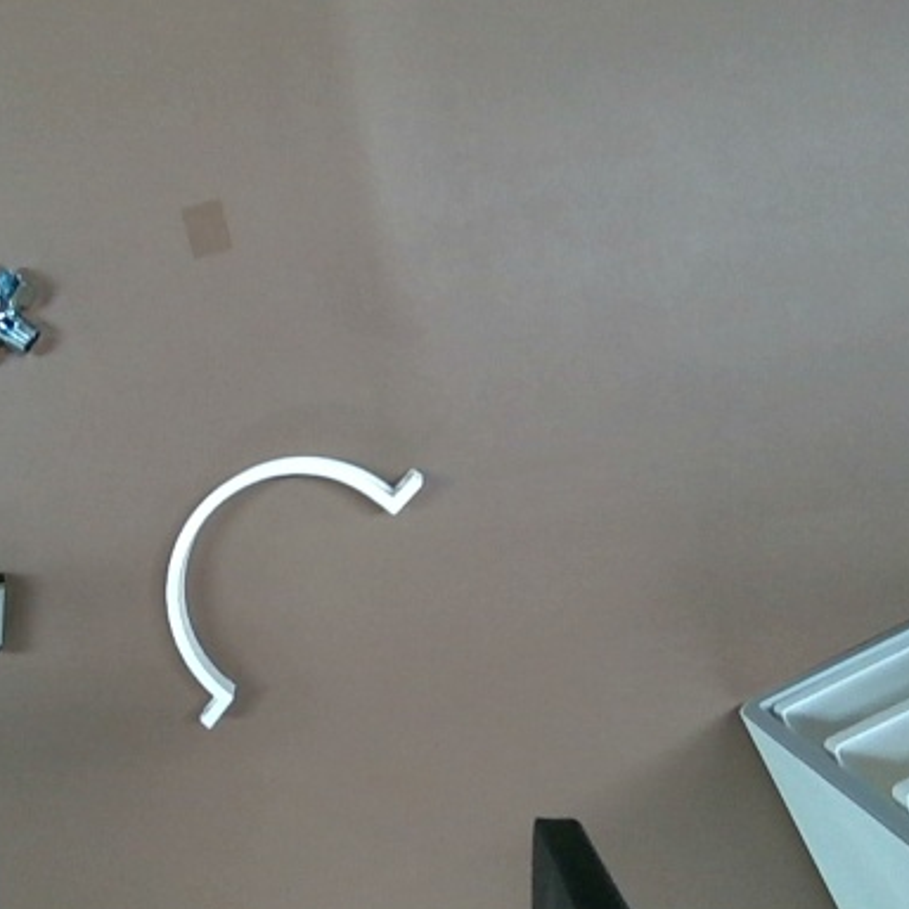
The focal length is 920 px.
To back the gripper away from the white curved strip at pixel (x=394, y=498) along the image's horizontal axis, should it move left or right?

Left

Looking at this image, if the gripper moves 0.67 m forward, will the fingertips travel beyond the white curved strip at pixel (x=394, y=498)? Answer yes or no.

Yes

